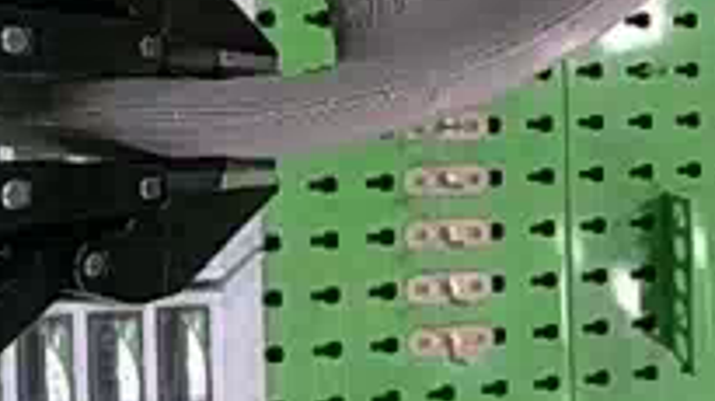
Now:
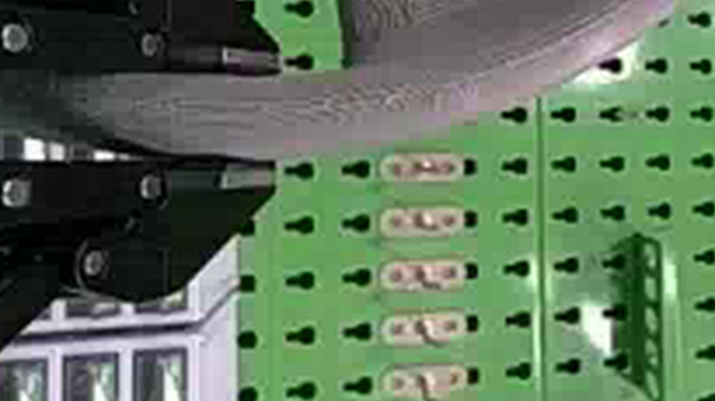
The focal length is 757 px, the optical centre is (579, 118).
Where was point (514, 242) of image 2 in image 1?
[540, 201]
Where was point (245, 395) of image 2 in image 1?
[272, 354]
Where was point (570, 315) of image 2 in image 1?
[597, 276]
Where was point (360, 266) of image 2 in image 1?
[385, 225]
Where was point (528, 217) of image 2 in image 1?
[554, 176]
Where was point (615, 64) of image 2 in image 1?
[642, 19]
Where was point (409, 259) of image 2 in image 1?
[434, 219]
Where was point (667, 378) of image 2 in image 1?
[697, 339]
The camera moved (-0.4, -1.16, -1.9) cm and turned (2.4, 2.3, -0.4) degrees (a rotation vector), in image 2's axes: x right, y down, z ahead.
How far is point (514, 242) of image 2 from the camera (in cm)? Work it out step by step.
In image 1: (540, 201)
Lens distortion: small
With the camera's turn undone = (540, 201) rotated by (-2.4, -2.3, 0.4) degrees = (508, 233)
Disparity in y = 233 − 242 = -9 px, too small to triangulate
Depth by eye ≈ 71.8 cm
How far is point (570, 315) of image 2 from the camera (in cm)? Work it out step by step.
In image 1: (597, 276)
Lens distortion: small
With the camera's turn undone = (597, 276) rotated by (-2.4, -2.3, 0.4) degrees = (565, 309)
Disparity in y = 309 − 315 = -6 px, too small to triangulate
Depth by eye ≈ 74.0 cm
